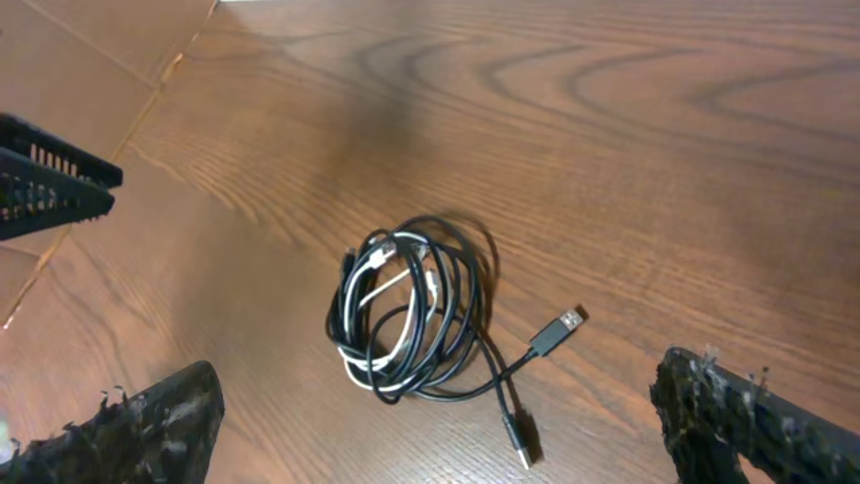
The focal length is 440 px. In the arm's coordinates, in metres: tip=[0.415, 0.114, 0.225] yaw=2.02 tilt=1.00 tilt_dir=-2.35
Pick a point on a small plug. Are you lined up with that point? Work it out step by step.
Small plug: at (512, 428)
Where the gripper would land if lowered vertically: (595, 445)
Error right in the image ≈ -0.049 m
Error up in the image ≈ 0.011 m
Image right, in the arm's axes = (cos(yaw), sin(yaw)) = (cos(2.02), sin(2.02)) = (-0.434, 0.901)
Image up, in the arm's axes = (-sin(yaw), cos(yaw)) = (-0.901, -0.434)
Move = error right × image right + error up × image up = -0.049 × (-0.434, 0.901) + 0.011 × (-0.901, -0.434) = (0.011, -0.049) m
Target = tip + move = (0.415, 0.114) + (0.011, -0.049) = (0.426, 0.065) m
Length of the move = √(0.011² + (-0.049)²) = 0.050 m
Lined up (within 0.02 m)? 0.050 ≥ 0.02, so no
